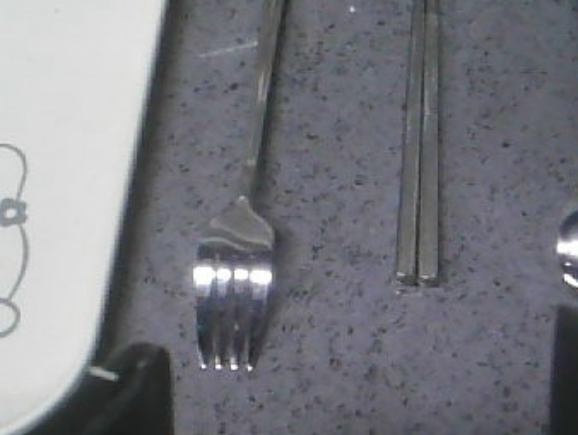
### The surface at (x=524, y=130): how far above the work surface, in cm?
It's 0.0 centimetres up.

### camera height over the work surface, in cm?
The camera is at 25.3 centimetres.

